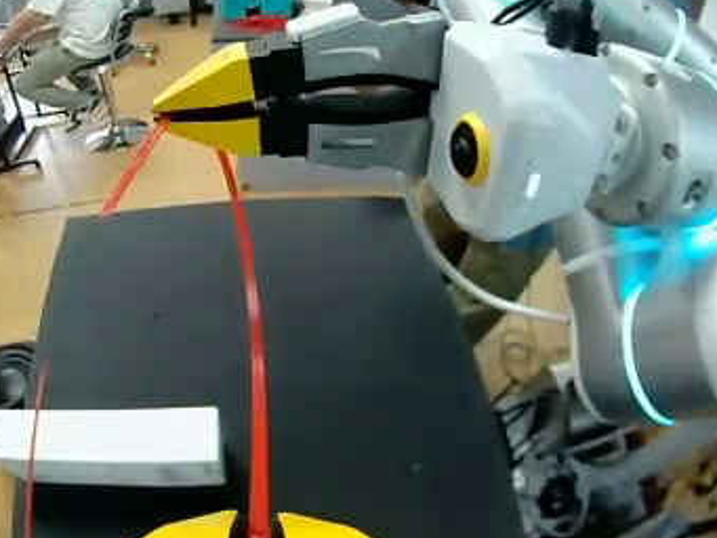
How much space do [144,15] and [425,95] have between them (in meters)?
3.311

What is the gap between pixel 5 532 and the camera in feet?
2.852

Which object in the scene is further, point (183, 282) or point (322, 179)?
point (322, 179)

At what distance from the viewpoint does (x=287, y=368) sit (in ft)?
2.029

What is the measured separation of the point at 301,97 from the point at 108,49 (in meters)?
2.168

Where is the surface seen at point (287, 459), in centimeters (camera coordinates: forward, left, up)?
(52.9, 8.6, -24.4)

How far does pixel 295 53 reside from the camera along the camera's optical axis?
0.164m

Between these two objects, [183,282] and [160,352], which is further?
[183,282]

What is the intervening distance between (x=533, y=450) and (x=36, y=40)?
16.275ft

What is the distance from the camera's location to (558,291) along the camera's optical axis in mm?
2034

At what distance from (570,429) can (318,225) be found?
0.924 meters

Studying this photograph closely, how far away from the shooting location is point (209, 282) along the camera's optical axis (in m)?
0.694

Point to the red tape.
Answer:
[253,349]

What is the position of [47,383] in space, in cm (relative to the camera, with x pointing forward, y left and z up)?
(51.5, 44.6, -16.0)

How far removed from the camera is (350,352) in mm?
657

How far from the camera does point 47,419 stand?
1.266 feet

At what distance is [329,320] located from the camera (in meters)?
0.688

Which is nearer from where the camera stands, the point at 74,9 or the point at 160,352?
the point at 160,352
